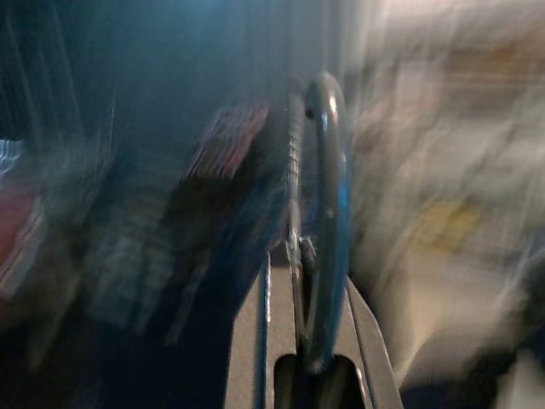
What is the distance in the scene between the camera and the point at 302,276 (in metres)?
0.08

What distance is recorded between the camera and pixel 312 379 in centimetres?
6.9

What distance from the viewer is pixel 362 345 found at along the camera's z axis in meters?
0.07

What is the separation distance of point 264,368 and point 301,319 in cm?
1.3

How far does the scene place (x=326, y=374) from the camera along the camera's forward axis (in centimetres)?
6.8

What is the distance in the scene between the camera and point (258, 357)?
6.6 cm

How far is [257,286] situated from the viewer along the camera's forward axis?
8.2 cm

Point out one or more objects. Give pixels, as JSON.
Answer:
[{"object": "hanger", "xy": [328, 214]}]

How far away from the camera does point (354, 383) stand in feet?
0.21

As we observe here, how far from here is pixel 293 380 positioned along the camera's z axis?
2.71 inches

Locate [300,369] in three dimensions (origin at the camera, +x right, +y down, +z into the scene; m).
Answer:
(0.005, 0.033, 0.069)

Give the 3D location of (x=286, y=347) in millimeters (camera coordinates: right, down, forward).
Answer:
(2, 28, 67)
